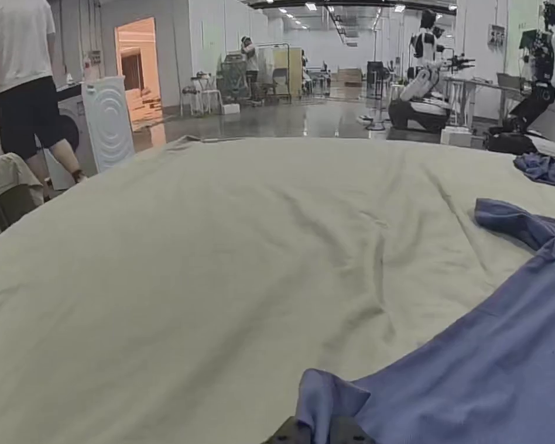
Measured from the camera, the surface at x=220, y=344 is 253mm away.
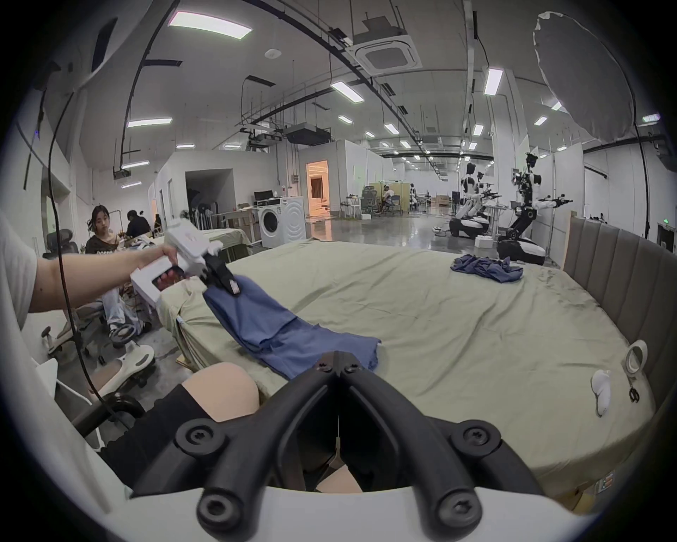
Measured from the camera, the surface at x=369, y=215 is 6572mm away.
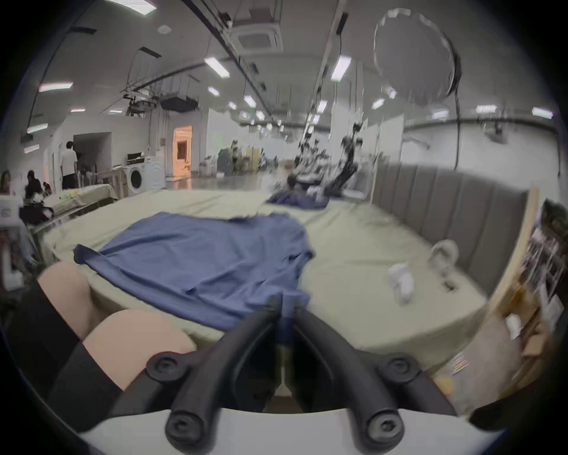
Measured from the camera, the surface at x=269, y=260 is 426mm away.
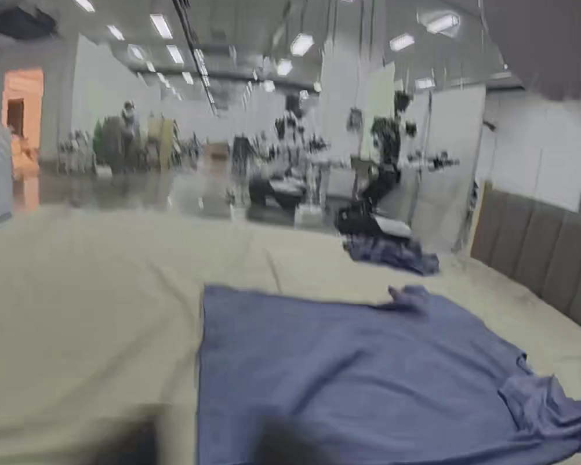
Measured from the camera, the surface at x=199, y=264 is 730mm away.
